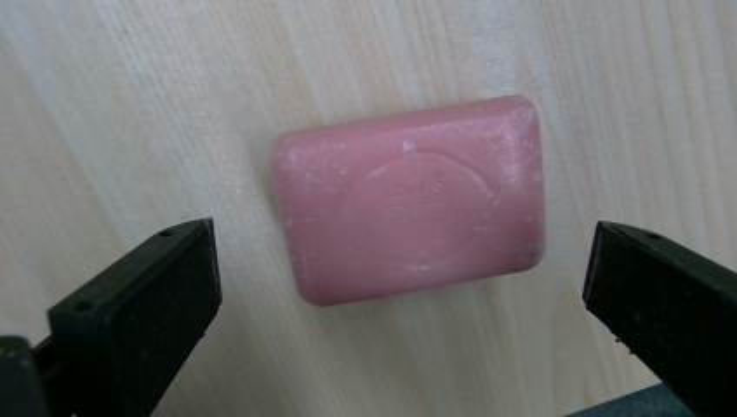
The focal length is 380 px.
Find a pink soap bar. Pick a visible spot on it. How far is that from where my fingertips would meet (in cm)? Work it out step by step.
Where the fingertips would meet: pixel (397, 230), depth ≈ 11.2 cm
Pink soap bar: pixel (411, 198), depth ≈ 10.5 cm
Ahead = object depth - fingertip depth = 10.5 - 11.2 = -0.7 cm
Right of the fingertips ≈ 0.3 cm
Down from the fingertips ≈ -0.9 cm
Distance = √(ahead² + right² + down²) = √((-0.7)² + 0.3² + (-0.9)²) = 1.2 cm
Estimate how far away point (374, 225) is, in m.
0.11
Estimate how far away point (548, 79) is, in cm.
12.6
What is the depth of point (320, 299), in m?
0.11
